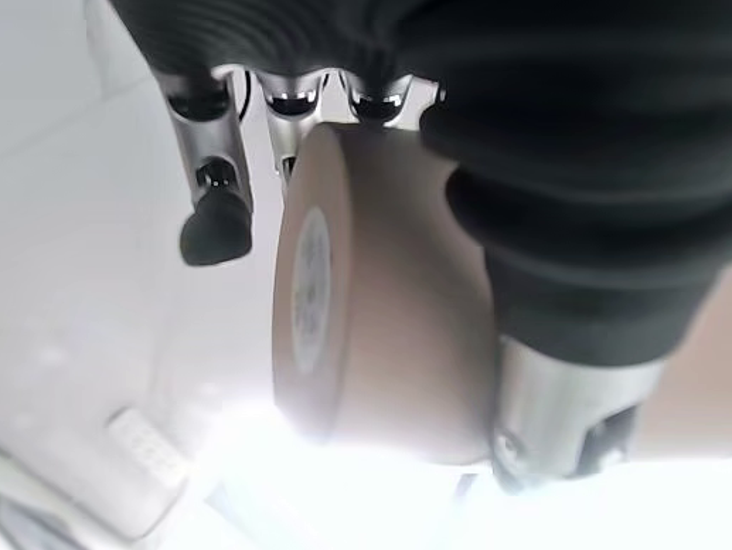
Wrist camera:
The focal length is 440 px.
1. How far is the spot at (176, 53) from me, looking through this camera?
I'd say 0.087 meters.
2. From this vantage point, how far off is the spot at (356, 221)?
0.085 meters.
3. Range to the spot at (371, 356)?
About 0.085 meters from the camera.
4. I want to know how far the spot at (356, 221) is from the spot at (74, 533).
Somewhere around 0.784 meters.
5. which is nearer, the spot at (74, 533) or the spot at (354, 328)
The spot at (354, 328) is nearer the lens.
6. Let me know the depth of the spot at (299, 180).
Its depth is about 0.114 meters.
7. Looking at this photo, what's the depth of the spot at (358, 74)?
Roughly 0.097 meters from the viewpoint.
